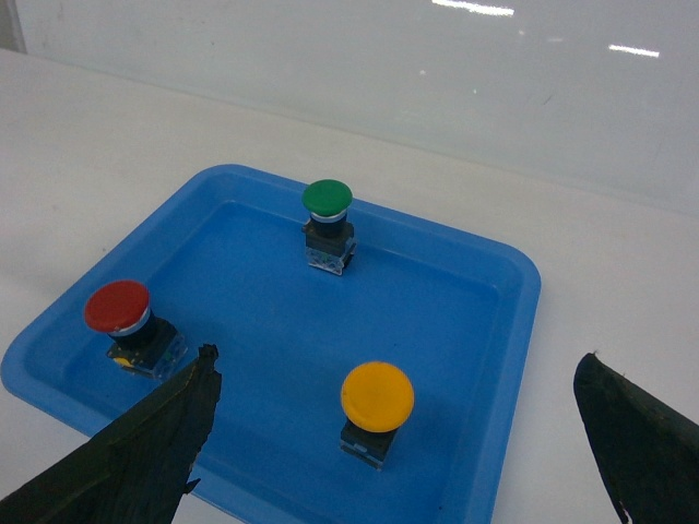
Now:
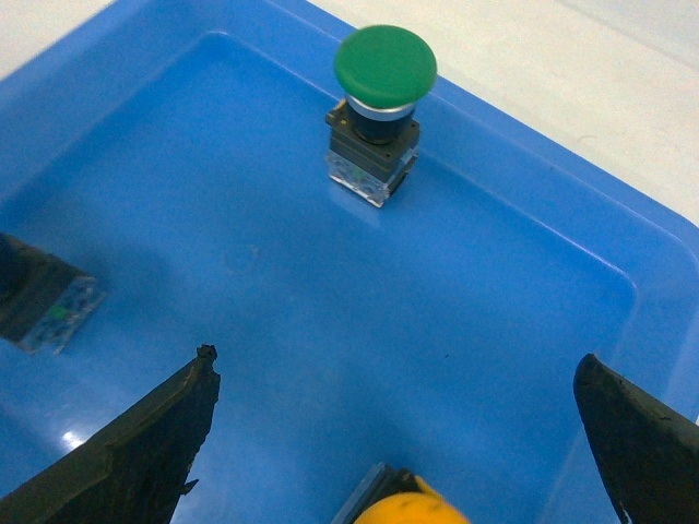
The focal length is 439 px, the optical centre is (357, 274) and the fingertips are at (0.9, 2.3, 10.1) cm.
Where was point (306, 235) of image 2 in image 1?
[301, 297]
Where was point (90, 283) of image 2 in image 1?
[181, 339]
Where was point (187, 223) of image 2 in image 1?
[230, 301]
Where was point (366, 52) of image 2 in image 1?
[315, 192]
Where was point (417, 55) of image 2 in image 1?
[341, 188]
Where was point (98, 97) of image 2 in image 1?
[168, 245]
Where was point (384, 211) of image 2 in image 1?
[344, 277]
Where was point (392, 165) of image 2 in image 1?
[342, 246]
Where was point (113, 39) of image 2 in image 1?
[173, 215]
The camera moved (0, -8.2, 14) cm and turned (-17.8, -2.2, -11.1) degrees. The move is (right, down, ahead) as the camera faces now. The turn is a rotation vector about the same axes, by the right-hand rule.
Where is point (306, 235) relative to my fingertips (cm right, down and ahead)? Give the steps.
Same point in image 1: (301, 297)
Lens distortion: small
With the camera's turn undone = (301, 297) rotated by (17.8, 2.2, 11.1) degrees = (326, 149)
Shift in y = 149 - 235 = -86 px
Pixels from centre = 149 - 274 = -125 px
Depth = (focal length * move down - pixels from centre * move ahead) / shift = (439 * (-8.2) - (-125) * 14) / (-86) = (-3599.8 - (-1750)) / (-86) = -1849.8 / (-86) = 21.5 cm
Right of the camera = (x - centre x) * depth / focal length = (306 - 357) * 21.5 / 439 = -2.5 cm
Down from the camera = (y - centre y) * depth / focal length = (235 - 274) * 21.5 / 439 = -1.9 cm
Offset = (right, down, depth) - fingertips = (-2.5, -1.9, 21.5) - (0.9, 2.3, 10.1) = (-3.4, -4.2, 11.4) cm
Between the fingers? no
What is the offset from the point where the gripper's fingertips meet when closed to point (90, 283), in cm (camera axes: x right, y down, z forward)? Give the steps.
Same point in image 1: (181, 339)
Lens distortion: small
With the camera's turn undone = (181, 339) rotated by (17.8, 2.2, 11.1) degrees = (202, 169)
Shift in y = 169 - 283 = -114 px
Pixels from centre = 169 - 274 = -105 px
Depth = (focal length * move down - pixels from centre * move ahead) / shift = (439 * (-8.2) - (-105) * 14) / (-114) = (-3599.8 - (-1470)) / (-114) = -2129.8 / (-114) = 18.7 cm
Right of the camera = (x - centre x) * depth / focal length = (90 - 357) * 18.7 / 439 = -11.4 cm
Down from the camera = (y - centre y) * depth / focal length = (283 - 274) * 18.7 / 439 = 0.4 cm
Offset = (right, down, depth) - fingertips = (-11.4, 0.4, 18.7) - (0.9, 2.3, 10.1) = (-12.3, -1.9, 8.6) cm
Between the fingers? no
